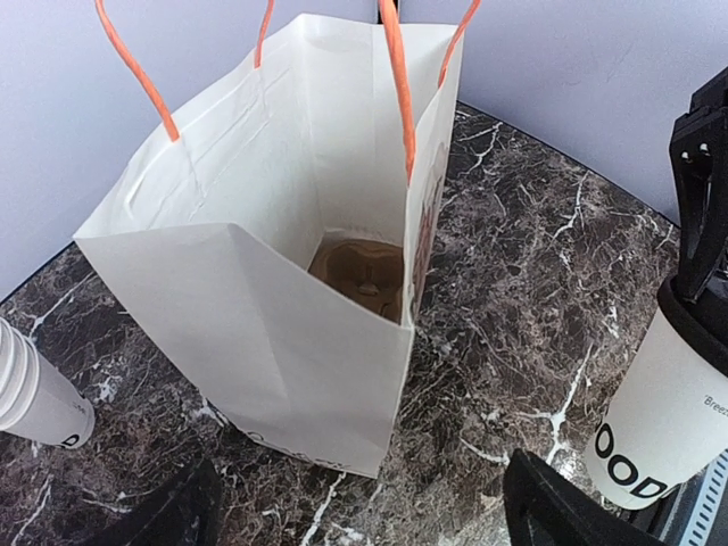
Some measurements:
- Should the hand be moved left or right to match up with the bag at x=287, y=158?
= left
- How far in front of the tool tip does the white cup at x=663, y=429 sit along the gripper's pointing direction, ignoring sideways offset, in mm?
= 27
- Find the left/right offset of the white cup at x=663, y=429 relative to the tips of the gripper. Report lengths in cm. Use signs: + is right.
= 13.7
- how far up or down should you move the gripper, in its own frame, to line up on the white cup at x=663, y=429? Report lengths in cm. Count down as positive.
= 2.8
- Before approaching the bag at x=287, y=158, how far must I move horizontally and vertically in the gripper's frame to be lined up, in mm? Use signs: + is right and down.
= [-50, -55]
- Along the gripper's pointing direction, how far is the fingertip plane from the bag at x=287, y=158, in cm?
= 20.7
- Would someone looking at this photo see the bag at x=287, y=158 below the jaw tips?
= no
